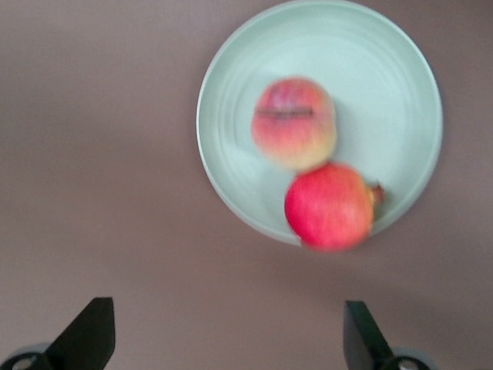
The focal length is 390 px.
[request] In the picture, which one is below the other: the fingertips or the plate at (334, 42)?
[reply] The fingertips appear below the plate at (334, 42) in the picture.
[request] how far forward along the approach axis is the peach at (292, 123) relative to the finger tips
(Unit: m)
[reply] Still 0.173 m.
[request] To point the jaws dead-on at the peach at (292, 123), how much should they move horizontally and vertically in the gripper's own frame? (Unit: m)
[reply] Go 0.041 m right and 0.076 m up.
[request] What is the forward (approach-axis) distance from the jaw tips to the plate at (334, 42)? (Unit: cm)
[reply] I'd say 22.9 cm.
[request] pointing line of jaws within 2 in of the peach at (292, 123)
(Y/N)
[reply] N
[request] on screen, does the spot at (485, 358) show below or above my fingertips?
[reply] The spot at (485, 358) appears below the fingertips in the shot.
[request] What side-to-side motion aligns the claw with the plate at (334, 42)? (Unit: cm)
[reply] It's 8.7 cm right.
